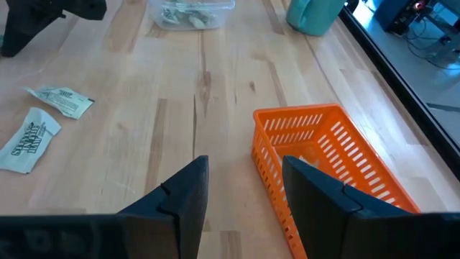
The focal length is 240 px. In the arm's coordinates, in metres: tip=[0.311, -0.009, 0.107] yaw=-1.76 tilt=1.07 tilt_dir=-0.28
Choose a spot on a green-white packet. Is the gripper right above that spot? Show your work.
Green-white packet: pixel (66, 100)
Where the gripper would land: (215, 240)
Offset right in the image ≈ -0.166 m
Offset up in the image ≈ 0.124 m
Image right, in the arm's axes = (cos(yaw), sin(yaw)) = (cos(-1.76), sin(-1.76)) = (-0.188, -0.982)
Image up, in the arm's axes = (-sin(yaw), cos(yaw)) = (0.982, -0.188)
Move = offset right × image right + offset up × image up = -0.166 × (-0.188, -0.982) + 0.124 × (0.982, -0.188) = (0.153, 0.140) m
Target = tip + move = (0.311, -0.009) + (0.153, 0.140) = (0.464, 0.131) m
Length of the move = √(0.153² + 0.140²) = 0.207 m
Lined up (within 0.02 m)? 0.207 ≥ 0.02, so no
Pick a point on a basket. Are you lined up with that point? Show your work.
Basket: pixel (310, 132)
Where the gripper would land: (215, 240)
Offset right in the image ≈ 0.108 m
Offset up in the image ≈ 0.122 m
Image right, in the arm's axes = (cos(yaw), sin(yaw)) = (cos(-1.76), sin(-1.76)) = (-0.188, -0.982)
Image up, in the arm's axes = (-sin(yaw), cos(yaw)) = (0.982, -0.188)
Move = offset right × image right + offset up × image up = 0.108 × (-0.188, -0.982) + 0.122 × (0.982, -0.188) = (0.099, -0.129) m
Target = tip + move = (0.311, -0.009) + (0.099, -0.129) = (0.410, -0.138) m
Length of the move = √(0.099² + (-0.129)²) = 0.163 m
Lined up (within 0.02 m)? 0.163 ≥ 0.02, so no
